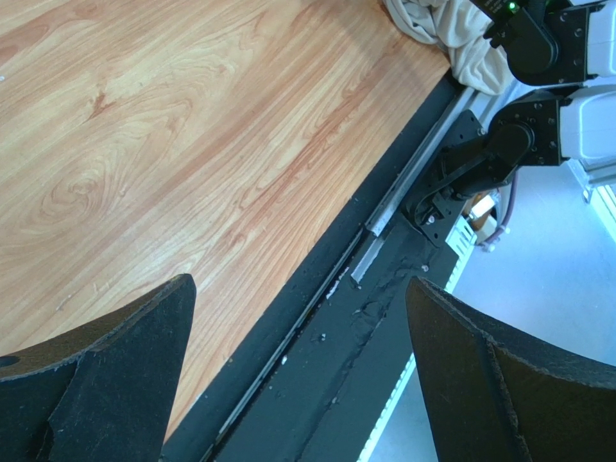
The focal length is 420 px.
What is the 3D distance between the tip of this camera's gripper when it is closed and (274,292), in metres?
0.213

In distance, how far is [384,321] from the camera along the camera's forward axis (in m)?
0.415

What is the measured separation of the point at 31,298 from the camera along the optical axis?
0.262m

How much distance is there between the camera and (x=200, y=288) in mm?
324

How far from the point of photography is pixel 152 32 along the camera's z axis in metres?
0.336

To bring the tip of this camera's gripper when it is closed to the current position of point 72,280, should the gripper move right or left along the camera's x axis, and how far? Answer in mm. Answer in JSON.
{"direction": "left", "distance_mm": 156}

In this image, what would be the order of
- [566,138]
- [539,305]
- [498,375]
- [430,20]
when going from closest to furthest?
[498,375] → [566,138] → [430,20] → [539,305]

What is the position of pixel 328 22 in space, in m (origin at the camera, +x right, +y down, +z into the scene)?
(0.022, -0.224, 0.448)

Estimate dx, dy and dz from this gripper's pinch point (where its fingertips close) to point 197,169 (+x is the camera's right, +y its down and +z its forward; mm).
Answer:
(-87, -71, 190)

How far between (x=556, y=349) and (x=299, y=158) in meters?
0.328

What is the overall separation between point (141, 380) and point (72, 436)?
3.0 cm

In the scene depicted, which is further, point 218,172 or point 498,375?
point 218,172

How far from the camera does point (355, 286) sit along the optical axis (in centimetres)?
40.6

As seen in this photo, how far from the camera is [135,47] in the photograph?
1.072ft

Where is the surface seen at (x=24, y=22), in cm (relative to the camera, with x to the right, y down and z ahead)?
(-19.7, -14.5, 28.6)

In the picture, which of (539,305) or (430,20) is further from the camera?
(539,305)

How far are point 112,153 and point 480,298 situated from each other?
43.3 cm

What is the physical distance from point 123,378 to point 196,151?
0.275 meters

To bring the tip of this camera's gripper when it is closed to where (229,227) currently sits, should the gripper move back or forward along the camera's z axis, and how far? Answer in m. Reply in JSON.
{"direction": "forward", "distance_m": 0.197}

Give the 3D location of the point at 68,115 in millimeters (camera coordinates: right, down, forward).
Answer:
(-170, -82, 292)

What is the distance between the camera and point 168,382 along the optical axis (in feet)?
0.391

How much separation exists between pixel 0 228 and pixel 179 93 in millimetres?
164

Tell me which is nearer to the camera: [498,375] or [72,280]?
[498,375]

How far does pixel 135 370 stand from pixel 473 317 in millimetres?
83

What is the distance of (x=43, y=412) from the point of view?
61 mm

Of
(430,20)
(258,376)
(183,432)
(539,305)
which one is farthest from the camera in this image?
(539,305)

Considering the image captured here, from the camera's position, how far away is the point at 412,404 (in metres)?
0.421
